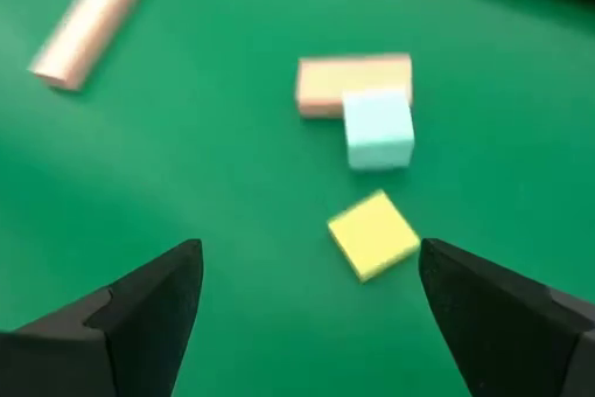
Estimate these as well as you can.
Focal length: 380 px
Does the yellow block fit in 0.02 meters of space side to side? Yes or no?
no
Say the depth of the yellow block. Give it in metres. Use a full sentence.
By my estimate, the yellow block is 0.165 meters from the camera.
